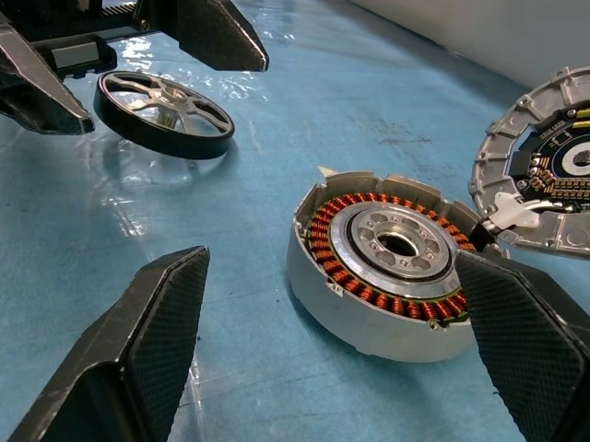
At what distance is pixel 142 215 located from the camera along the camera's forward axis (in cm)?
18.0

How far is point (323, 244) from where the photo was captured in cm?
14.8

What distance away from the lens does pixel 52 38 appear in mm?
142

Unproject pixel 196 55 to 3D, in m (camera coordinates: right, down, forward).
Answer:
(-0.041, -0.075, 0.160)

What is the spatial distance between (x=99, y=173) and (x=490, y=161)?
0.677ft

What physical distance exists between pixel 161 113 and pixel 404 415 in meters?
0.196

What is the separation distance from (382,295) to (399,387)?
0.118 feet

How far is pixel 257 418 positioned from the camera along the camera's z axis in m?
0.119

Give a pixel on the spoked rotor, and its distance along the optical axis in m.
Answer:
(166,111), 0.215 m

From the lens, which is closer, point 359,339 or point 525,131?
point 359,339

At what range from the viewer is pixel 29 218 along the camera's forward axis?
0.544 ft

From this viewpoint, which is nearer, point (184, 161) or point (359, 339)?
point (359, 339)

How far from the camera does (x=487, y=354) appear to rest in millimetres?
85

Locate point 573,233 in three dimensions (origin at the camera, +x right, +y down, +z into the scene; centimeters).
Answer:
(11.3, 0.3, 14.2)

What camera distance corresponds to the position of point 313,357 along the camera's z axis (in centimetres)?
13.8

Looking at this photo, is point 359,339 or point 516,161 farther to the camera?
point 516,161

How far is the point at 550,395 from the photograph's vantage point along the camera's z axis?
0.064 meters
